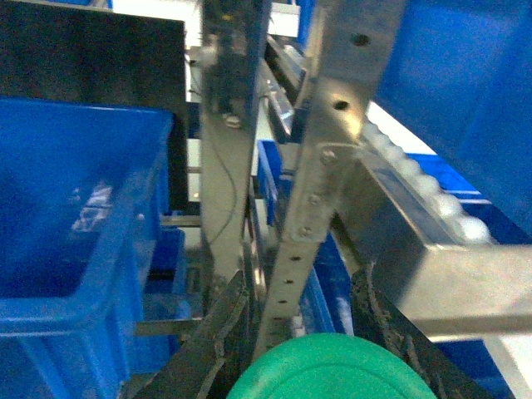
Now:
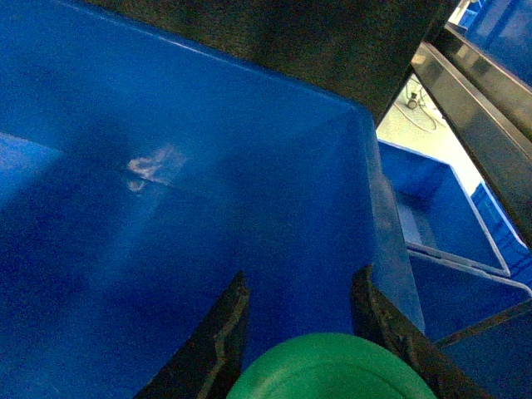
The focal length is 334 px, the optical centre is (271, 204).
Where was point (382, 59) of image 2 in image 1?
[160, 75]
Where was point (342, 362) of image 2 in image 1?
on the gripper
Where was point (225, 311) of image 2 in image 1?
on the gripper
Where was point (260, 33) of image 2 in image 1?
[74, 79]
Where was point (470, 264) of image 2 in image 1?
hidden
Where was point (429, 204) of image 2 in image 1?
hidden
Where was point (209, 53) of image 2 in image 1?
[42, 100]
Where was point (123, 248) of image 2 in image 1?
[20, 251]
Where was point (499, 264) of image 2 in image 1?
hidden
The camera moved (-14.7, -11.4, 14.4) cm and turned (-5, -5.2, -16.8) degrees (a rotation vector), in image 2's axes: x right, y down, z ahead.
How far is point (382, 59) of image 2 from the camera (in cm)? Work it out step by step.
In image 1: (160, 75)
Lens distortion: small
Corrected for the turn = (160, 75) rotated by (5, 5.2, 16.8) degrees = (235, 21)
Parallax in x = 235 - 382 = -147 px
Pixels from centre = 235 - 271 = -36 px
Depth = (focal length × move right - pixels from centre × move ahead) / parallax = (334 × (-14.7) - (-36) × 14.4) / (-147) = (-4909.8 - (-518.4)) / (-147) = -4391.4 / (-147) = 29.9 cm
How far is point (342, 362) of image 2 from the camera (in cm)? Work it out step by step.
In image 1: it moves with the camera, so can't triangulate
Estimated depth ≈ 6.5 cm
